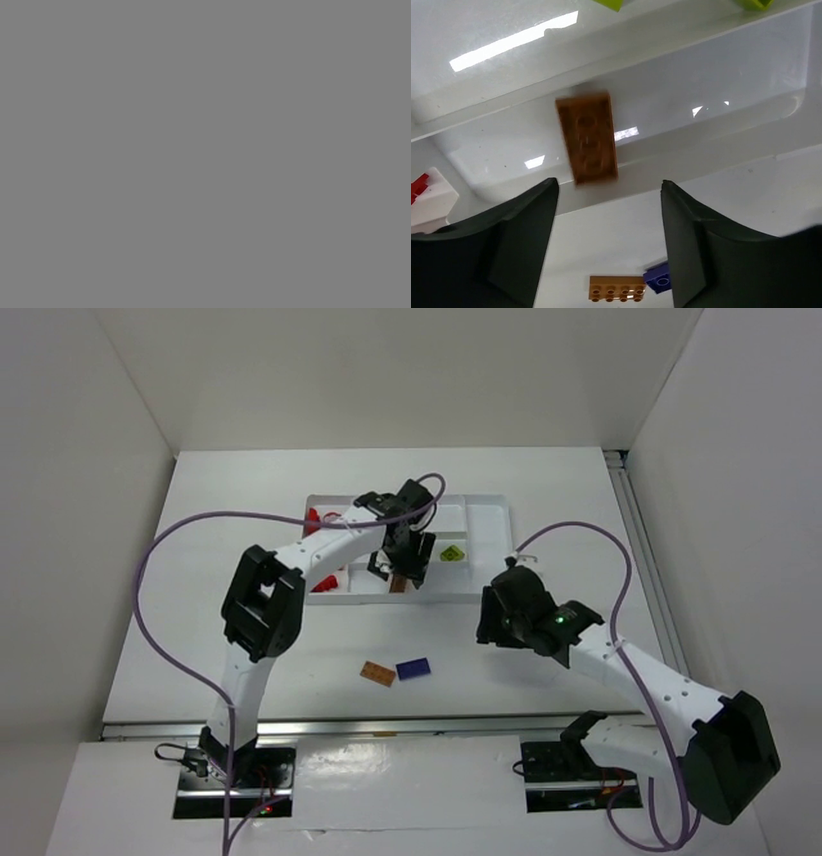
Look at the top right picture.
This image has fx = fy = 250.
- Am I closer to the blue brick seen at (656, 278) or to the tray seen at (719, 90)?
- The tray
